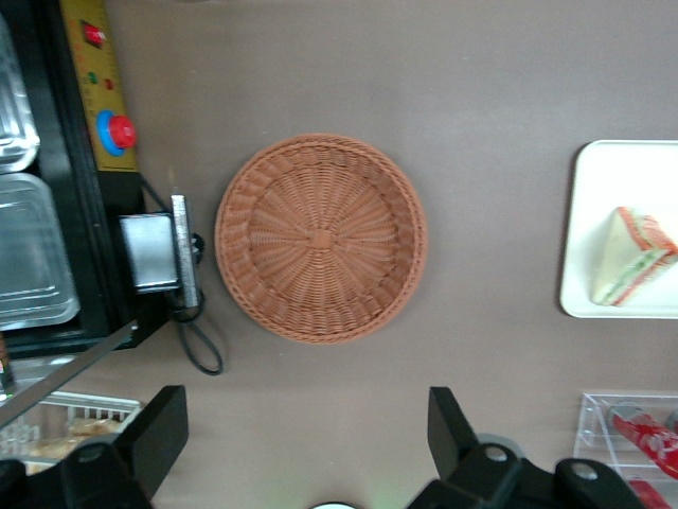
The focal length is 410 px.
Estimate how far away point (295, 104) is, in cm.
58.4
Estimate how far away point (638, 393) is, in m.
0.665
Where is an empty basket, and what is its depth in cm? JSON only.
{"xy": [321, 235], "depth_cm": 60.5}
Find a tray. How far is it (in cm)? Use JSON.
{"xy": [593, 212], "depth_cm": 60.6}
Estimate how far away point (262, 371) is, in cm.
66.9
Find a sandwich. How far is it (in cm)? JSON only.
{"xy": [631, 258], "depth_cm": 54.7}
